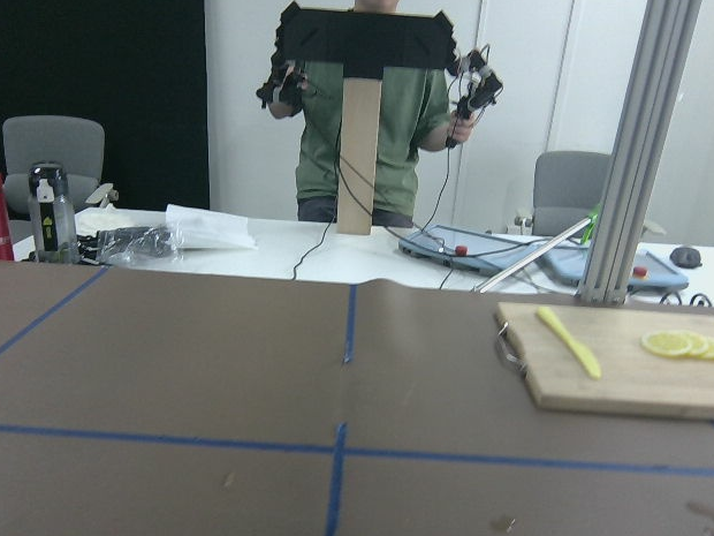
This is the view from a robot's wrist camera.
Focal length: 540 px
Query: Depth to pixel (680,274), please.
Result: approximately 133.1 cm
Query: Okay, pixel (372,385) versus pixel (616,324): which one's closer to the camera?
Result: pixel (372,385)
Query: Could you check which is nearer to the camera, pixel (200,61) or pixel (92,500)?
Result: pixel (92,500)
